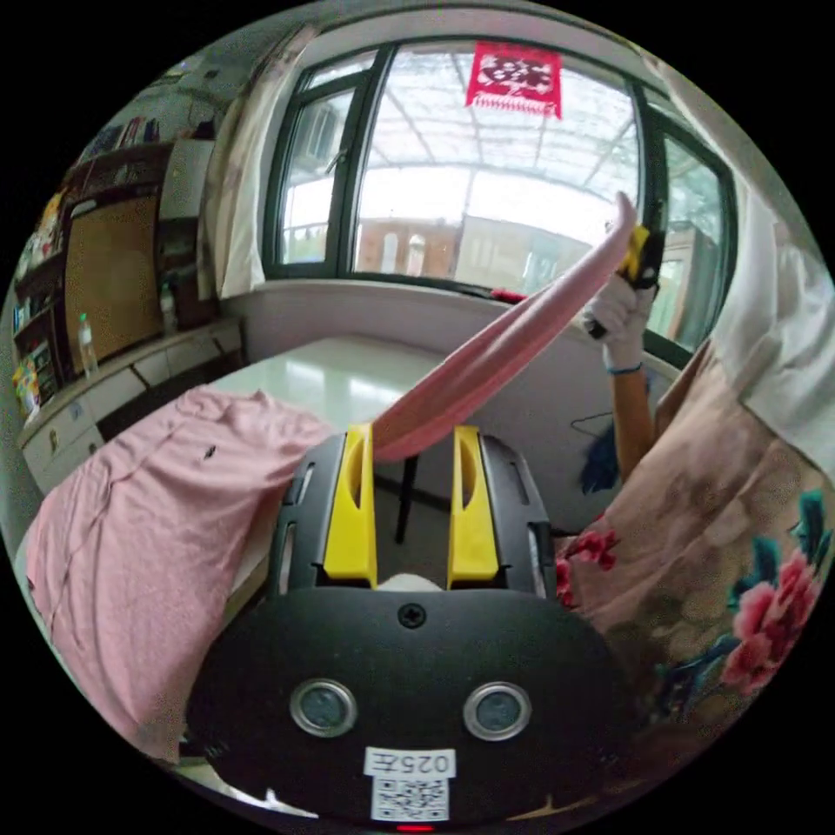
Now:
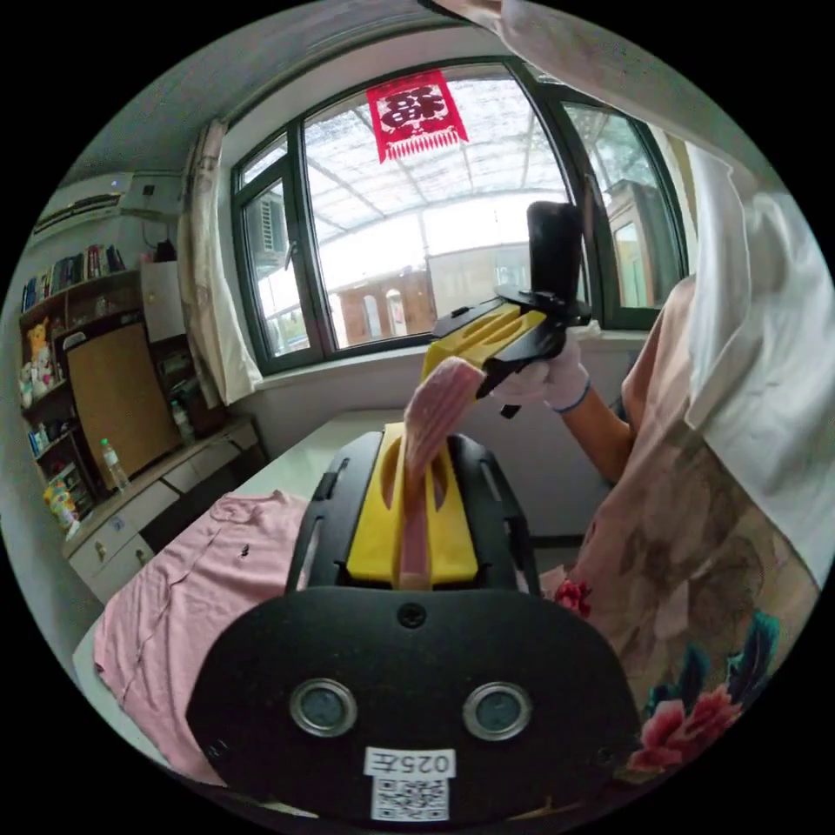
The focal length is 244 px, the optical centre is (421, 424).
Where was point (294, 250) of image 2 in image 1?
[340, 160]
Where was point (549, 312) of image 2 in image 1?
moved
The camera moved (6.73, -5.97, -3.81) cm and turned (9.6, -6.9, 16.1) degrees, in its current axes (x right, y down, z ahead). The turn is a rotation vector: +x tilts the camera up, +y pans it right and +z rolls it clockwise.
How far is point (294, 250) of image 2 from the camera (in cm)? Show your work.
Match in image 1: (340, 160)
Lens distortion: too large to triangulate
Depth by eye: about 100.7 cm
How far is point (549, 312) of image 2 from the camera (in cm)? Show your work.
Match in image 1: it moved, so can't triangulate
Depth by eye: about 14.6 cm
